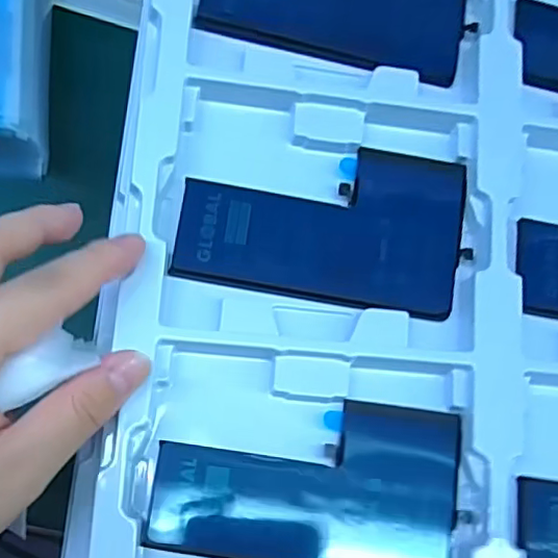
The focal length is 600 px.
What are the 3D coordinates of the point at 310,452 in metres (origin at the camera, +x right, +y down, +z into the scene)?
(0.012, 0.065, 0.217)

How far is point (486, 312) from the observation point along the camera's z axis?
0.789ft

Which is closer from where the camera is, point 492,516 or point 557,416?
point 492,516

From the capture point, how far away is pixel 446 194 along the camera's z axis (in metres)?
0.27

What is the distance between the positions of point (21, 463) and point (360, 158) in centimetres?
17.7

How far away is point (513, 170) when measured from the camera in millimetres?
270

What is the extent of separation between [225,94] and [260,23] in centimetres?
3.3

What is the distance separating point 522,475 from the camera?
0.22 meters

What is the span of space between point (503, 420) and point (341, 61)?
158mm

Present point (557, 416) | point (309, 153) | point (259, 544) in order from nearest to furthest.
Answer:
1. point (259, 544)
2. point (557, 416)
3. point (309, 153)

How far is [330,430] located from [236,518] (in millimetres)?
48

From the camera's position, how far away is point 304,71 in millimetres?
273

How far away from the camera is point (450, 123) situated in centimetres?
27.8

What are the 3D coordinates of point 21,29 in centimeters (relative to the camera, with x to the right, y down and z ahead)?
(-13.8, -12.4, 34.7)

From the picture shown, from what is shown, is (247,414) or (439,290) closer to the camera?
(247,414)

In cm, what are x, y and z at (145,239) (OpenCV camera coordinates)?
(-5.0, -1.2, 22.9)

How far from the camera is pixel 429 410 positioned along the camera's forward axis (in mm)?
233

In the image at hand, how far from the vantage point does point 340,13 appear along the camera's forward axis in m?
0.29

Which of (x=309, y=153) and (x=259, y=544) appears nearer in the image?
(x=259, y=544)

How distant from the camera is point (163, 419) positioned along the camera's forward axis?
21.7cm

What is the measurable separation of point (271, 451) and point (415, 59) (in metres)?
0.17

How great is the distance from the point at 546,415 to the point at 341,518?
86 mm

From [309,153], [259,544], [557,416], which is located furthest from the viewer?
[309,153]
